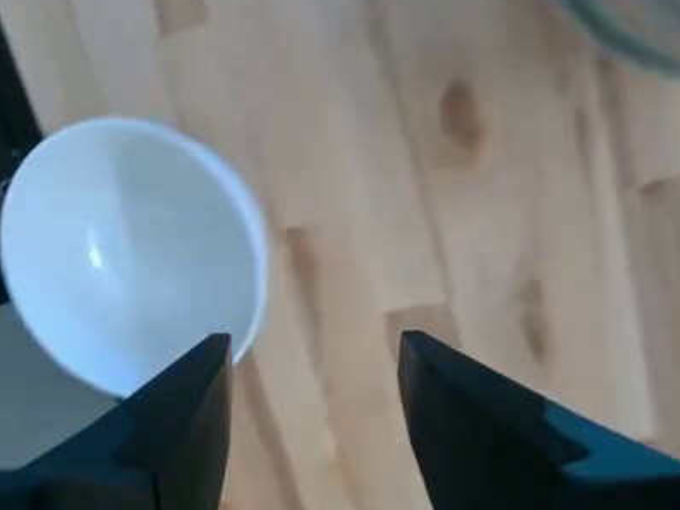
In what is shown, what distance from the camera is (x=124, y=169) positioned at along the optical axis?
30.2 cm

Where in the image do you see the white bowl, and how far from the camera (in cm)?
(131, 277), 33.1 cm

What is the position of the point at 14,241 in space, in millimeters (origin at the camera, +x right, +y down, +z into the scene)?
(-179, -8, 287)

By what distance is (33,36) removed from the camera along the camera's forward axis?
1.078 ft

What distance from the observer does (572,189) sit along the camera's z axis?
306mm

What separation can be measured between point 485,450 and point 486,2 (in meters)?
0.27

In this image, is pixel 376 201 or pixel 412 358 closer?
pixel 412 358

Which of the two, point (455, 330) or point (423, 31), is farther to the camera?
point (455, 330)

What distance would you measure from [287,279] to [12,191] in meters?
0.16

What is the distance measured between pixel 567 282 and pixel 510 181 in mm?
64

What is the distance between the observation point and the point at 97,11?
0.32 m

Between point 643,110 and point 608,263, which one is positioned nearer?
point 643,110

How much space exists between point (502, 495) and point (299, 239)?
27.3 centimetres

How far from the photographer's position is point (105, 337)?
0.31m

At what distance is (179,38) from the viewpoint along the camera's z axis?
31.5cm

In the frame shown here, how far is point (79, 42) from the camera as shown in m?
0.33

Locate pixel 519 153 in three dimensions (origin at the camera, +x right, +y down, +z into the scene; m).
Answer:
(0.092, -0.053, 0.305)

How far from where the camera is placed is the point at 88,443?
0.06 m
